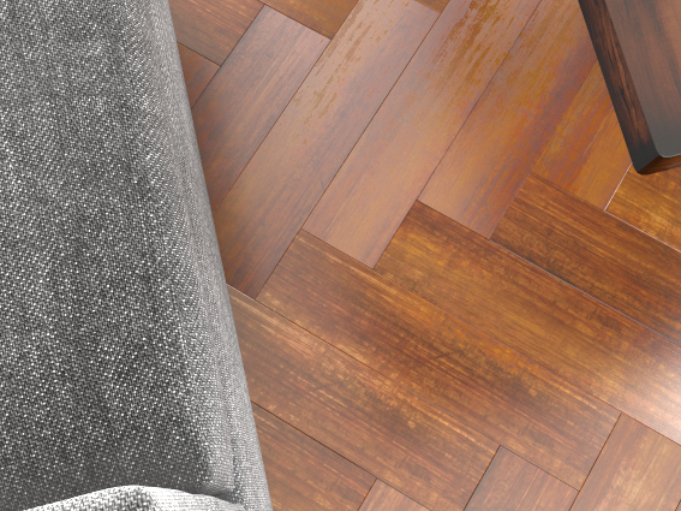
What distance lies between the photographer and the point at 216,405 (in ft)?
4.35

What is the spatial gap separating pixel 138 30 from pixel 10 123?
217 mm

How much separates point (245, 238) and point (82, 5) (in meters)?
0.45

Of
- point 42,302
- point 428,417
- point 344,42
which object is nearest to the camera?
point 42,302

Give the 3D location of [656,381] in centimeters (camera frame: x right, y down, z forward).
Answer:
(48, 19, 158)

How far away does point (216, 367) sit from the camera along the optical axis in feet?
4.48

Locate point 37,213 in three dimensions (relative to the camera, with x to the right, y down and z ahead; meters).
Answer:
(-0.37, -0.05, 1.34)

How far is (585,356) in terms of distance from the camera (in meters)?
1.60

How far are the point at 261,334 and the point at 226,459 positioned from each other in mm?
362

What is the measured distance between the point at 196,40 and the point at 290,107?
20 centimetres

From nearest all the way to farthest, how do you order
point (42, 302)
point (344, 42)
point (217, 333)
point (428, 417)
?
point (42, 302)
point (217, 333)
point (428, 417)
point (344, 42)

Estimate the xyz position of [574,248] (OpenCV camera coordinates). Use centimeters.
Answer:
(37, -1, 165)

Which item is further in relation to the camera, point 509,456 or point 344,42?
point 344,42

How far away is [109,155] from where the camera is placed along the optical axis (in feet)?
4.51

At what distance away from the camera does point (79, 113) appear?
1.39m

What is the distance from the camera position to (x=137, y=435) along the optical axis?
4.17 feet

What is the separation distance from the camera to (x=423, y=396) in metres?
1.61

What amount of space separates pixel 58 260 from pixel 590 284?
79cm

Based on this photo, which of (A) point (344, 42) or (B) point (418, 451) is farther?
(A) point (344, 42)

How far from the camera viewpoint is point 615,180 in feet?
5.50

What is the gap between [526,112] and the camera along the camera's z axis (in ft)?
5.65

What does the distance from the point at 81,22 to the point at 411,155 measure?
0.56 meters

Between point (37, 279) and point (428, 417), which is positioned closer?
point (37, 279)
